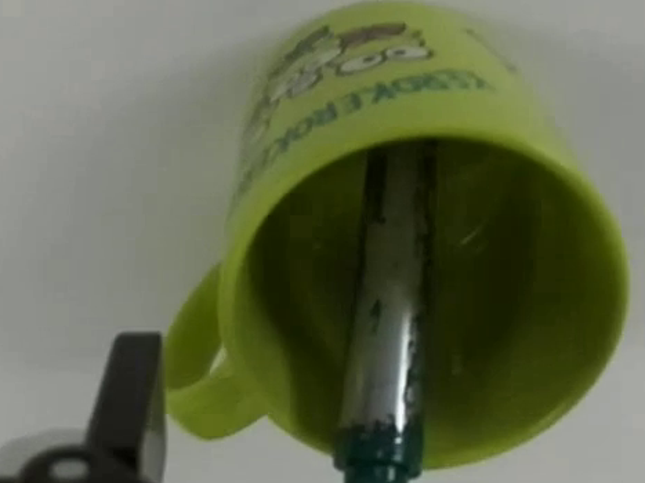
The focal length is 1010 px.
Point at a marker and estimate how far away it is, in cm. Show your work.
Location: (377, 453)
Edges: (352, 314), (426, 318)
Apparent size = sqrt((426 - 352)**2 + (318 - 314)**2) = 74 px
Real size ~ 1.6 cm
Distance = focal length * real size / apparent size = 1010 * 1.6 / 74 = 21.8 cm
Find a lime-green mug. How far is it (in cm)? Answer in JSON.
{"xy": [390, 73], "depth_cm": 21.6}
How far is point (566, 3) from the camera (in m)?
0.28
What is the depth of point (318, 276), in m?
0.26
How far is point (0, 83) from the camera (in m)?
0.29
